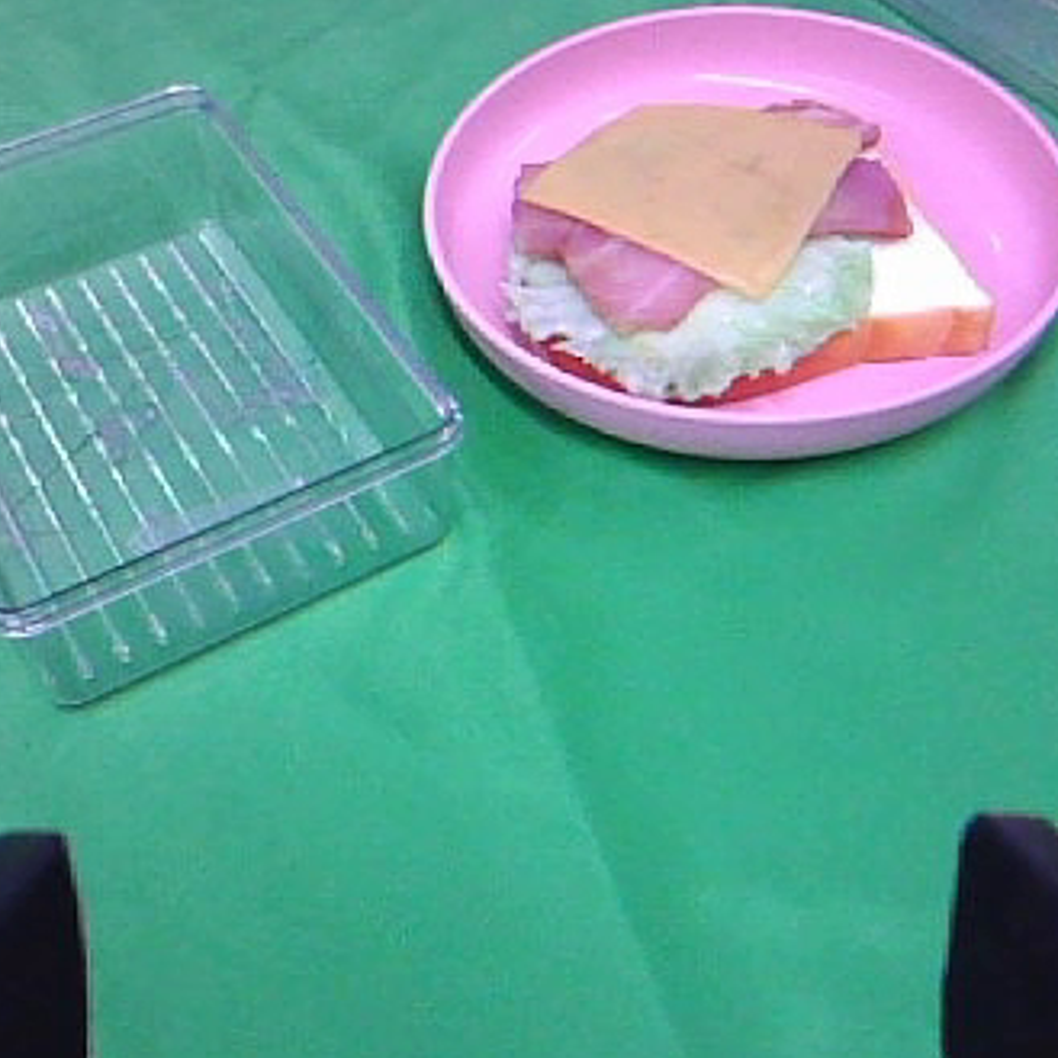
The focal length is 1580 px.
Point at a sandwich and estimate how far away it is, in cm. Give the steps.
Position in the image: (702, 252)
Endpoints: (508, 257), (949, 248)
Size in pixels = √((949 − 508)² + (257 − 248)²) = 441 px
True size ≈ 14.0 cm
Distance from the camera = focal length × true size ÷ size in pixels = 1580 × 14.0 ÷ 441 = 50.2 cm
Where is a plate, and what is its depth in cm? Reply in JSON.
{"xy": [988, 172], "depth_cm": 53.8}
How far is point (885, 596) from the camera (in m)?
0.444
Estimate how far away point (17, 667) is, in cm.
43.8
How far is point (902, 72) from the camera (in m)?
0.562
